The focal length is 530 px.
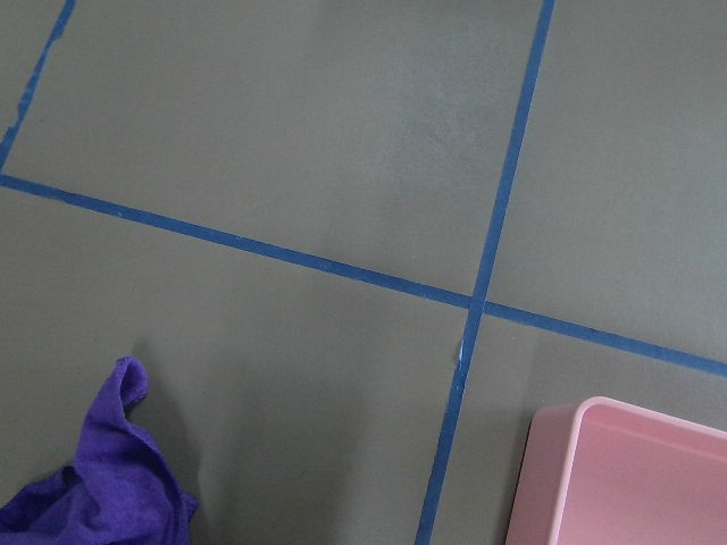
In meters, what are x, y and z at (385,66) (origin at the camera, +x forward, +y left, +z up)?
(0.432, -0.017, 0.168)

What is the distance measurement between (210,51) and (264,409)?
0.961 ft

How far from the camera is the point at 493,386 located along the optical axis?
0.380 meters

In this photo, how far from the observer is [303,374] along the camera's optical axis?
1.255 ft

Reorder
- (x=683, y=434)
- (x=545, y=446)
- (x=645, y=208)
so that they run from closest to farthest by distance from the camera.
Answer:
(x=683, y=434) < (x=545, y=446) < (x=645, y=208)

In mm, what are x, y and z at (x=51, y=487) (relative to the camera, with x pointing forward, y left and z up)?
(355, 213, -148)

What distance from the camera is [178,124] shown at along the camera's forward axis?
422 mm

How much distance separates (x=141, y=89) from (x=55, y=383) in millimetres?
239

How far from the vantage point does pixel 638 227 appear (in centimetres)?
40.4

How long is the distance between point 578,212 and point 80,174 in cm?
39.1

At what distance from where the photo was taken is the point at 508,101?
1.395ft

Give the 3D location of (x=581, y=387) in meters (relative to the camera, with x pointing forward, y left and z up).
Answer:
(0.380, -0.156, -0.085)

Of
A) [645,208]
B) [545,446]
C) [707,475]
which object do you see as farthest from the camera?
[645,208]

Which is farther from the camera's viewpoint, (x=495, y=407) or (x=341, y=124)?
(x=341, y=124)

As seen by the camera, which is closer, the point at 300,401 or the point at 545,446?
the point at 545,446

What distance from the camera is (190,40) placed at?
0.438 meters

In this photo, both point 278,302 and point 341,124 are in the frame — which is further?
point 341,124

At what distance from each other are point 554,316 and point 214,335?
253 millimetres

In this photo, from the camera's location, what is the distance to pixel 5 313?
39.2 cm

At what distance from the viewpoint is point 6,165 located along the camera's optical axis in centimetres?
41.6

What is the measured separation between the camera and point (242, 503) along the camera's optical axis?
14.40 inches

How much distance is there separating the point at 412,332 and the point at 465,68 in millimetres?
221

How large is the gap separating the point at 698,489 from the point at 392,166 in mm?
318
